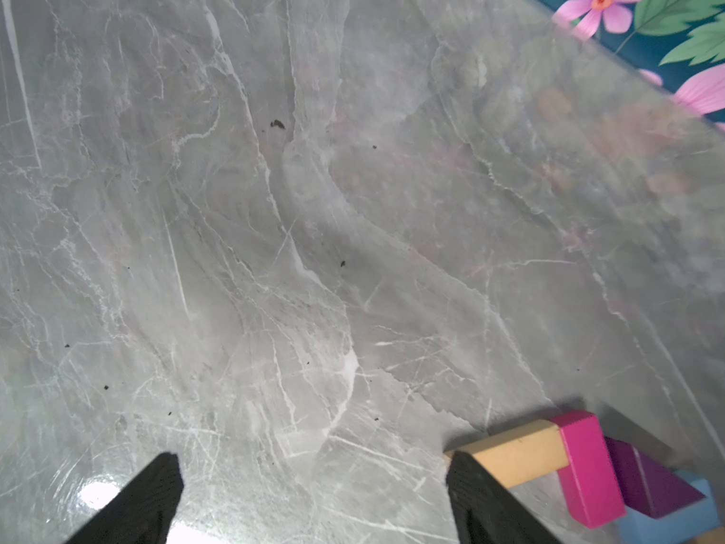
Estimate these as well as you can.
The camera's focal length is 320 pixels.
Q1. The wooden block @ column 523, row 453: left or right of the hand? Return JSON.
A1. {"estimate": "right"}

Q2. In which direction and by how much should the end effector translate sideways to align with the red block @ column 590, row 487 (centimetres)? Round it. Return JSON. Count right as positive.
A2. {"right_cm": 17}

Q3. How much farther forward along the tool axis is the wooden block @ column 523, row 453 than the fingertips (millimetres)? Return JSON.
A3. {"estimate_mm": 74}

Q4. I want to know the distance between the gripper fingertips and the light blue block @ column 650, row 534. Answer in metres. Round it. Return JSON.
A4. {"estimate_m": 0.26}

